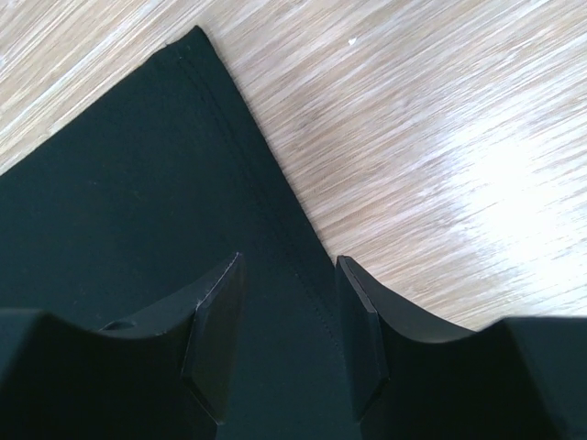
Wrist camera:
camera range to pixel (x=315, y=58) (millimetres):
178
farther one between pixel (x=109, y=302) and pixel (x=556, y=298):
pixel (x=109, y=302)
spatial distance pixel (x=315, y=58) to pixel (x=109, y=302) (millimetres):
202
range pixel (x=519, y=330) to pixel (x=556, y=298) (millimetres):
183
